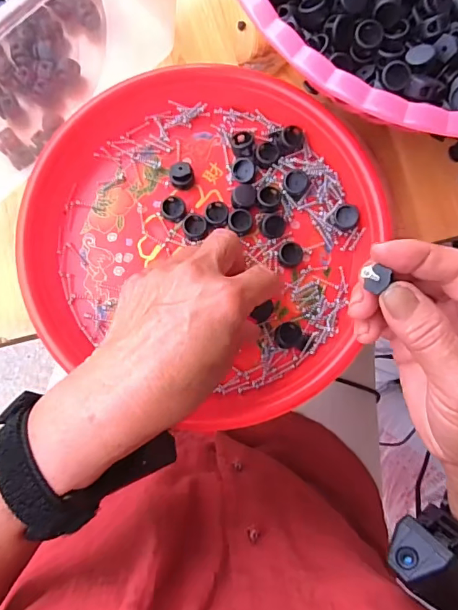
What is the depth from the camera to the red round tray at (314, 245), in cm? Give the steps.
Edge pixels: (16, 234), (392, 234)
True span parallel to the image plane ≈ 25.6 cm
Span in the image = 392 − 16 = 376 px
Focal length ≈ 460 px
Distance = focal length × true span / span in the image = 460 × 25.6 / 376 = 31.3 cm
